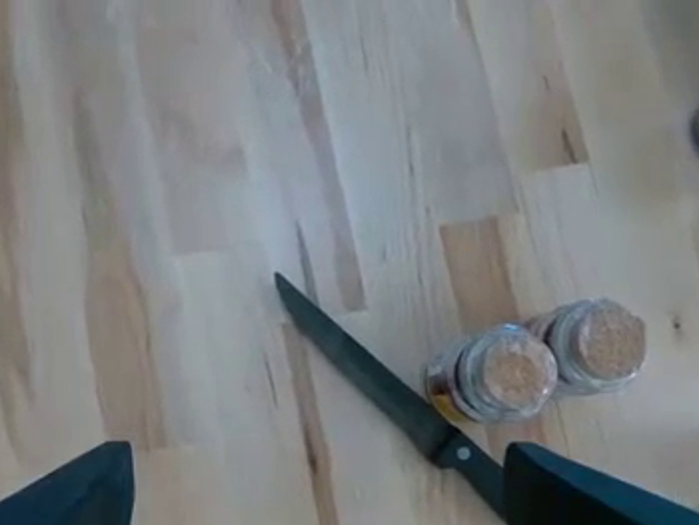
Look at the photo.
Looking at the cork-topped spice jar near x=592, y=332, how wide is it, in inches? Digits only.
1.4
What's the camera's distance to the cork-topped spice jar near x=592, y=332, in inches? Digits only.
10.1
